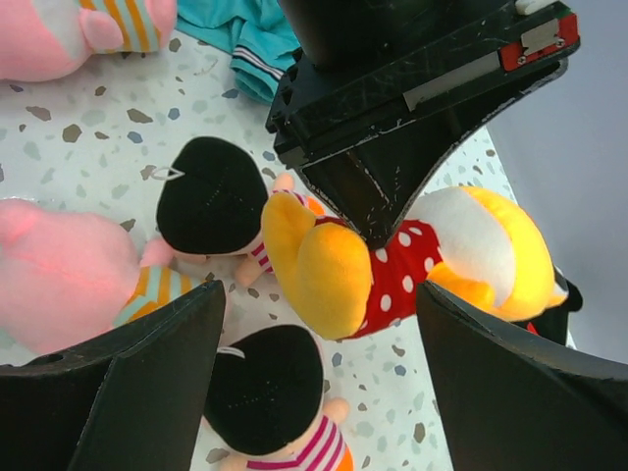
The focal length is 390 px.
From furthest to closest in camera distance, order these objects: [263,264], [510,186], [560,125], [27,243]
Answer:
1. [510,186]
2. [560,125]
3. [263,264]
4. [27,243]

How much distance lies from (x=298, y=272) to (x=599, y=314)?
0.549m

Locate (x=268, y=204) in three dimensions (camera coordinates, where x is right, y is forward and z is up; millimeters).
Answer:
(-31, 222, 21)

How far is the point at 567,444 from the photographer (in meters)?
0.061

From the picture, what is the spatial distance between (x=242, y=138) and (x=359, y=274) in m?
0.320

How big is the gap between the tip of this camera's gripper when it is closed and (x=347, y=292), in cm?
3.6

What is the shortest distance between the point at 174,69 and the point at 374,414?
0.452 metres

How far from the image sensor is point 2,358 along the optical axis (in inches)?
12.40

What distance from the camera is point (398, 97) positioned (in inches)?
4.83

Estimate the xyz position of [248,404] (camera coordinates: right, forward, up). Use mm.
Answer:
(-55, 288, -123)

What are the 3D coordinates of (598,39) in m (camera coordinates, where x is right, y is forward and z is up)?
(0.352, 0.486, 0.257)

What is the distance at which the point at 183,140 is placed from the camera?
0.424 metres

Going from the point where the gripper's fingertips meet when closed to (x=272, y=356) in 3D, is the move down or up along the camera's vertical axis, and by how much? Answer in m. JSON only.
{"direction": "down", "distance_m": 0.075}

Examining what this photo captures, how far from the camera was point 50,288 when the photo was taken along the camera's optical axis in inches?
10.53

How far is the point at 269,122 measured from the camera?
134 millimetres

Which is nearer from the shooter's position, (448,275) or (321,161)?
(321,161)

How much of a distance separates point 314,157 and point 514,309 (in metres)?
0.148

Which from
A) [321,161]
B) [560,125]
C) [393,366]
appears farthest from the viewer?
[560,125]

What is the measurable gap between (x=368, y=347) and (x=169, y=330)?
0.370 metres

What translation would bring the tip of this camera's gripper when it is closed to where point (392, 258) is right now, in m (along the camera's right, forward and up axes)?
(0.039, 0.054, 0.009)

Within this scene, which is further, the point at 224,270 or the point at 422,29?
the point at 224,270

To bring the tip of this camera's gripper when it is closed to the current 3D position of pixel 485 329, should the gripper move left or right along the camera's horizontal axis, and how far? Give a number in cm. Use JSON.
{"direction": "right", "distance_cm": 4.1}

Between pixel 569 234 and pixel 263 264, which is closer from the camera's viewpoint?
pixel 263 264

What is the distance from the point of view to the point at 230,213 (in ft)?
1.084

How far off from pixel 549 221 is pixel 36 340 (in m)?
0.645

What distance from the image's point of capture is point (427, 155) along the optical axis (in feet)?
0.524

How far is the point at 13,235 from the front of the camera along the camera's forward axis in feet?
0.900
